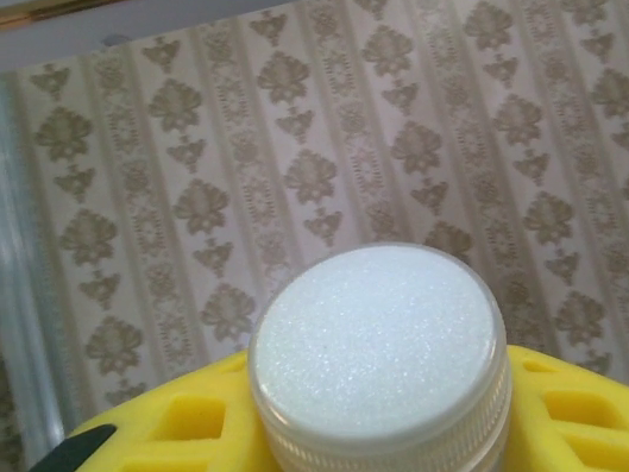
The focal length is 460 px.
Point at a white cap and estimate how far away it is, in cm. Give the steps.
Position in the image: (379, 372)
Edges: (249, 364), (508, 364)
Apparent span = 508 - 249 = 259 px
Physical span ≈ 3.5 cm
Depth = focal length * physical span / apparent span = 460 * 3.5 / 259 = 6.2 cm
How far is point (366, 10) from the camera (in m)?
0.614
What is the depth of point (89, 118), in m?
0.580
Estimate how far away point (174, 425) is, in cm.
6.4
